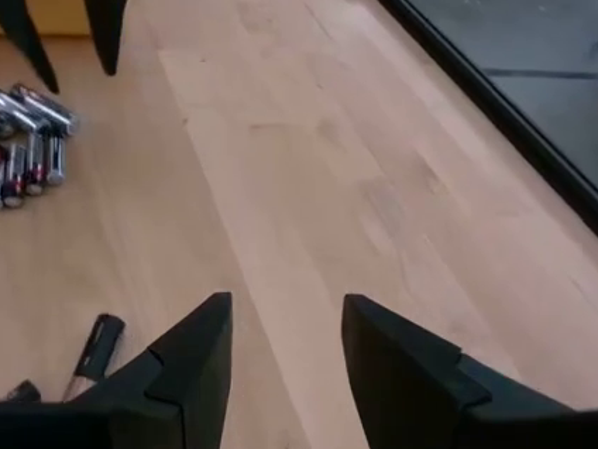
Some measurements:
Prompt: I'd like the distance from the camera to the point at (581,243). Report lengths in mm. Just the number.
Response: 374

Prompt: Which is farther from the spot the photo was taken from, the point at (193,232) or the point at (308,407)?
Response: point at (193,232)

Prompt: Estimate how far from the lens the point at (511,78) is. Report lengths in mm. Just the number.
Response: 2599

Prompt: What's the 3D distance the point at (511,78) to the point at (193,232)? Report lengths in mm. Just the number.
Response: 2735

